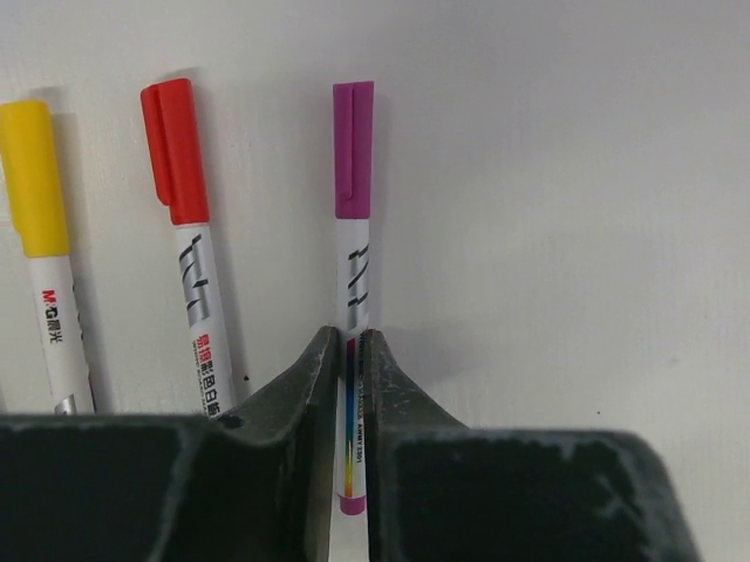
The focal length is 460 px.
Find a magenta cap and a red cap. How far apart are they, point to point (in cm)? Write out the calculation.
Magenta cap: pixel (353, 98), depth ≈ 13.2 cm
Red cap: pixel (168, 100), depth ≈ 12.8 cm
Gap in the image plane ≈ 5.2 cm
Depth gap = 13.2 - 12.8 = 0.4 cm
Total distance = √(gap in the image plane² + depth gap²) = √(5.2² + 0.4²) = 5.2 cm
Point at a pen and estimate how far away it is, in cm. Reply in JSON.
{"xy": [27, 143], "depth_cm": 12.4}
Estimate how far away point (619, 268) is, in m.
0.172
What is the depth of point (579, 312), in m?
0.171
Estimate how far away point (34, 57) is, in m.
0.128
